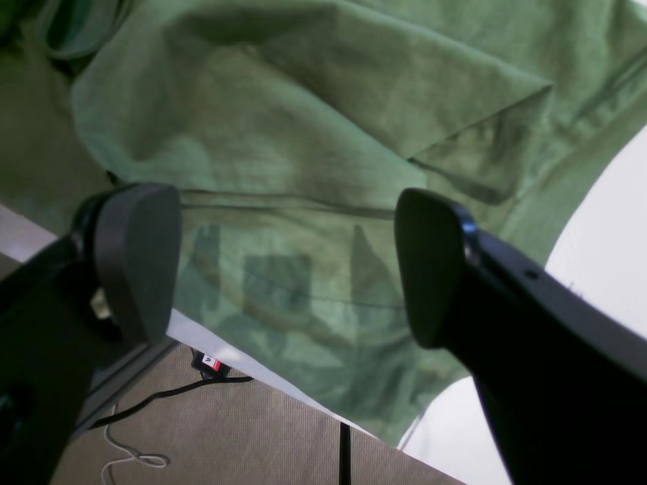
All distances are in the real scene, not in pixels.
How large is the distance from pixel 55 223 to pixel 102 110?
0.260ft

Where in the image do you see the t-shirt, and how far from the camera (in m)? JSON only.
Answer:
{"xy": [290, 114], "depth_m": 0.185}

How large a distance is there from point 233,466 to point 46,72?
1156 mm

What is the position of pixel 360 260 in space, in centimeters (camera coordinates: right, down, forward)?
(1.9, 0.9, 20.0)

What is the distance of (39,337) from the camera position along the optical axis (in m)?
0.058

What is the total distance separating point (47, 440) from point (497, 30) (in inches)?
8.81

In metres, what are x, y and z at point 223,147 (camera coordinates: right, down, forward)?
(-0.053, -0.050, 0.189)

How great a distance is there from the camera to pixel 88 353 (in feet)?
0.232

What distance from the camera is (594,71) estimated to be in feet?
0.596

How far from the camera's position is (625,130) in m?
0.187

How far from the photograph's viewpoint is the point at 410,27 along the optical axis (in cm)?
17.8

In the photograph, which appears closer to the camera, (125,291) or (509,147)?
(125,291)

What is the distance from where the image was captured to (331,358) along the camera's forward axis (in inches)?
8.23

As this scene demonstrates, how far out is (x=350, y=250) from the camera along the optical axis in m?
0.200

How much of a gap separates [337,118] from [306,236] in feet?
0.204

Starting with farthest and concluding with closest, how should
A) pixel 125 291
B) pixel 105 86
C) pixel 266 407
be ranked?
1. pixel 266 407
2. pixel 105 86
3. pixel 125 291

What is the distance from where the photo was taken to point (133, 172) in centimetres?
18.3

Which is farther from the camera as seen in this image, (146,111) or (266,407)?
(266,407)
